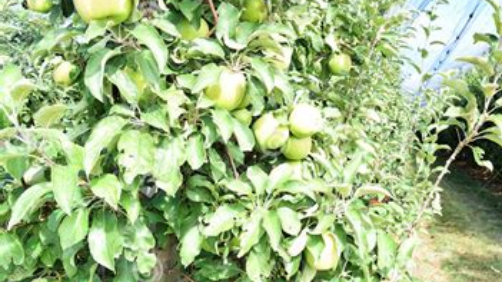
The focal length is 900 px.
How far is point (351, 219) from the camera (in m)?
1.211
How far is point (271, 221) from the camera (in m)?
1.186
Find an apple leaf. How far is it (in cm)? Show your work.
Location: (105, 239)
Endpoints: (102, 211), (109, 269)
Apparent span = √((109 - 102)² + (269 - 211)²) = 58 px
Real span ≈ 7.4 cm
Distance = focal length · real span / apparent span = 900 · 7.4 / 58 = 114.8 cm
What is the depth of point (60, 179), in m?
1.074
